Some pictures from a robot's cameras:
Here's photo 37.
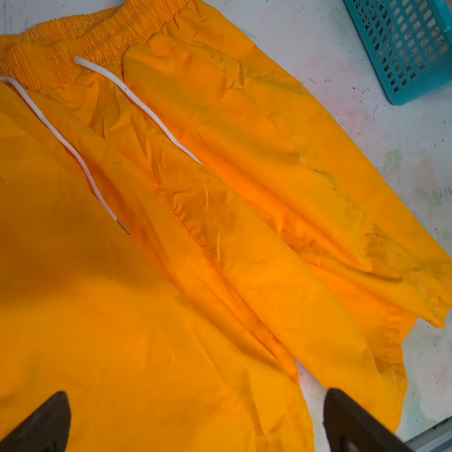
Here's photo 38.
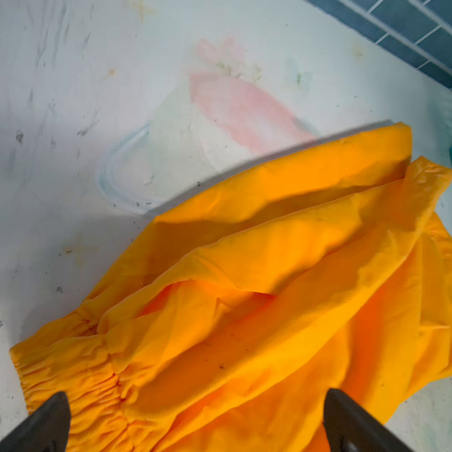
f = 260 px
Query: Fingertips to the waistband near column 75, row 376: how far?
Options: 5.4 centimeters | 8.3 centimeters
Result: 8.3 centimeters
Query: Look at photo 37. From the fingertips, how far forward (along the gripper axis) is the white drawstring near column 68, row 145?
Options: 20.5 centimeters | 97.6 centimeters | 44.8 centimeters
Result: 20.5 centimeters
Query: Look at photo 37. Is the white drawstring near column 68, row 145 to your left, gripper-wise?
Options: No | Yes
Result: Yes
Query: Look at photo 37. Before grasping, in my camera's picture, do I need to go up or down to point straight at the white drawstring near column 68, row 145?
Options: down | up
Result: up
